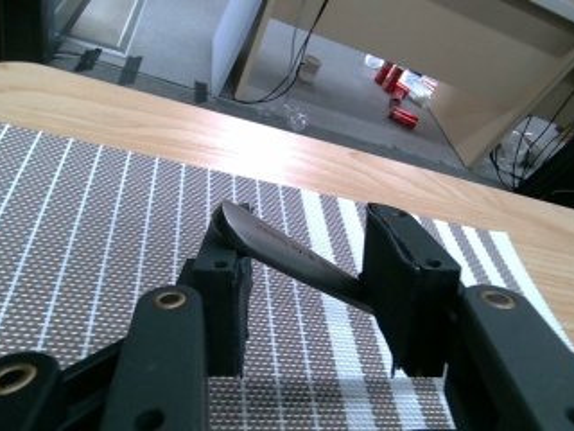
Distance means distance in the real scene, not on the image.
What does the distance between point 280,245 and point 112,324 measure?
72mm

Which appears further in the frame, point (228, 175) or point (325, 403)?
point (228, 175)

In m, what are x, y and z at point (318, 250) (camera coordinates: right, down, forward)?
(0.015, 0.017, 0.187)

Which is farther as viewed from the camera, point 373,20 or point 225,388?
point 373,20

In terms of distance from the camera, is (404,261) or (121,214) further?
(121,214)

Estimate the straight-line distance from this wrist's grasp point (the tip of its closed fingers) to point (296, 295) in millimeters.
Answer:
57

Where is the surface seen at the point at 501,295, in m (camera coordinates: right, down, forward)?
(0.039, 0.015, 0.072)

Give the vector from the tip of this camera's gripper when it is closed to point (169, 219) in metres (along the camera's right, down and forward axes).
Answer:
(-0.056, -0.005, 0.050)

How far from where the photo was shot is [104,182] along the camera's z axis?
0.537ft

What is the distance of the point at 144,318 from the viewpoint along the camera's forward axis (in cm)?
6.2

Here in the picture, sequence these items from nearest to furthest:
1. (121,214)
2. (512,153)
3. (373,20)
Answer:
(121,214) → (373,20) → (512,153)

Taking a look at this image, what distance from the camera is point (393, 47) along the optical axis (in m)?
1.423

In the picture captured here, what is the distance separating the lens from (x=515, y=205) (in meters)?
0.303

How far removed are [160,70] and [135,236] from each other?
4.751ft

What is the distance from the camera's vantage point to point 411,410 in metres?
0.149

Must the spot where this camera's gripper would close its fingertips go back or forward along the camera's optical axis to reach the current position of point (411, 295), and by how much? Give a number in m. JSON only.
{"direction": "back", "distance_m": 0.036}

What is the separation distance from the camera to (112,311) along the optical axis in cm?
12.9

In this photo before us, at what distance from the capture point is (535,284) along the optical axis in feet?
0.789

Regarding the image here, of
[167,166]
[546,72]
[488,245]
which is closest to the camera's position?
[167,166]

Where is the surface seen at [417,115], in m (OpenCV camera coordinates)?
(0.690, -0.531, 2.095)

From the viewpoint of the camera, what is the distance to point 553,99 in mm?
1667

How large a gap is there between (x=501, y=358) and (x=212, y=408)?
0.308 feet

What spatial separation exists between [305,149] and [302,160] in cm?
1.3

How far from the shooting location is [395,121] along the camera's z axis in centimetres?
193.5

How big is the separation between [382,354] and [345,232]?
6.5 cm

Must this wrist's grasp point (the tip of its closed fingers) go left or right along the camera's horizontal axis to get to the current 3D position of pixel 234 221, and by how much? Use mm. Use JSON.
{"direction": "left", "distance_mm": 17}

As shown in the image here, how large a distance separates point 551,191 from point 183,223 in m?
1.604
